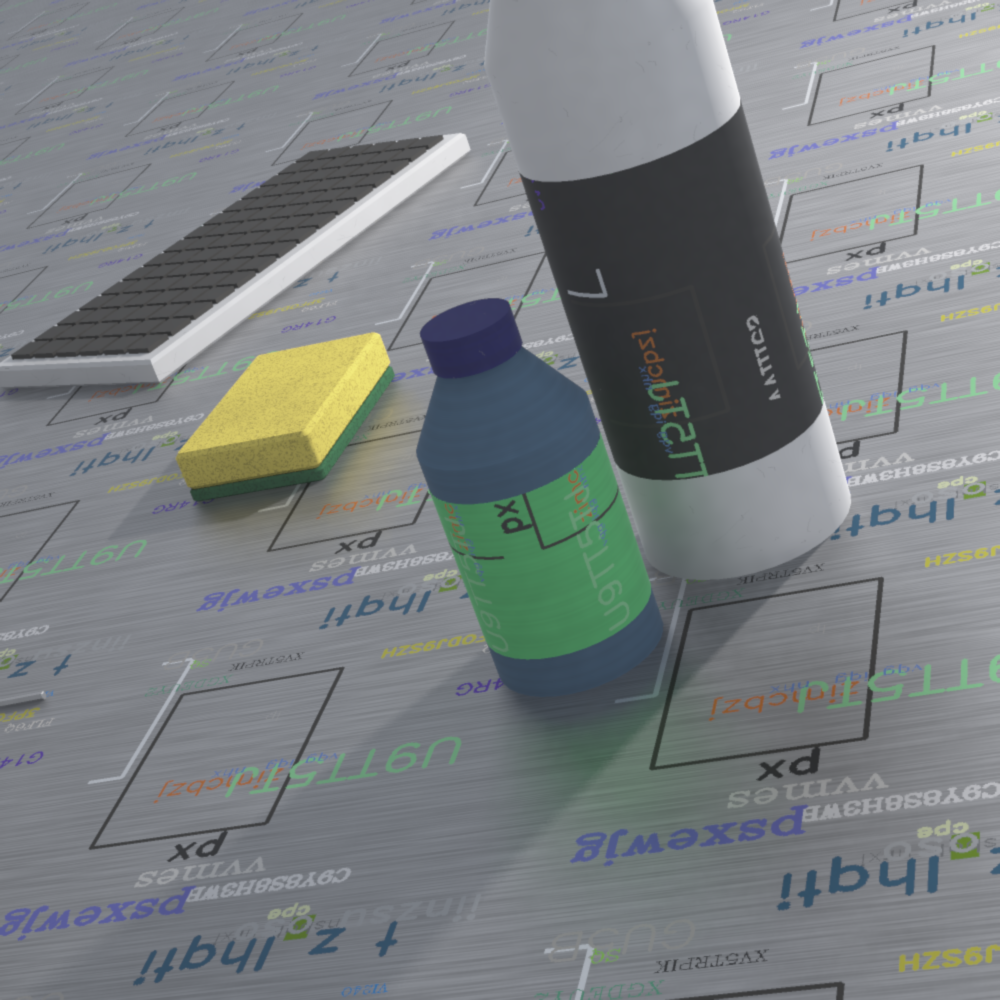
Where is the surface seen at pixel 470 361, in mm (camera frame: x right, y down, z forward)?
(-9, -43, 644)

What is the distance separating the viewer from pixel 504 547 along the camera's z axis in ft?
2.158

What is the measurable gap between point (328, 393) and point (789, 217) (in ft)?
0.815

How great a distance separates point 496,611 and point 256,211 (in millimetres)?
641

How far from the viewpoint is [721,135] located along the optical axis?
0.659 meters

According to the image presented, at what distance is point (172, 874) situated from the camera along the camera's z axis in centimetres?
66.0

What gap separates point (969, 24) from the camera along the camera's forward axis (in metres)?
1.195

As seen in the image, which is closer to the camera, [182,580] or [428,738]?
[428,738]

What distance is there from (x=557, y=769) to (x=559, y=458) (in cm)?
9.6

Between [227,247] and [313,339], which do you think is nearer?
[313,339]

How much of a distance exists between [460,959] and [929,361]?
35.1 cm

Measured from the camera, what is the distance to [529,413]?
647mm

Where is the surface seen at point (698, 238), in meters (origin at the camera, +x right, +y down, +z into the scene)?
(0.063, -0.083, 0.662)

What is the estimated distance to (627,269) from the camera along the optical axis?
667mm

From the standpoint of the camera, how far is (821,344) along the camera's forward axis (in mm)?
864

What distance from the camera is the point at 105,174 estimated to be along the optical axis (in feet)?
5.098
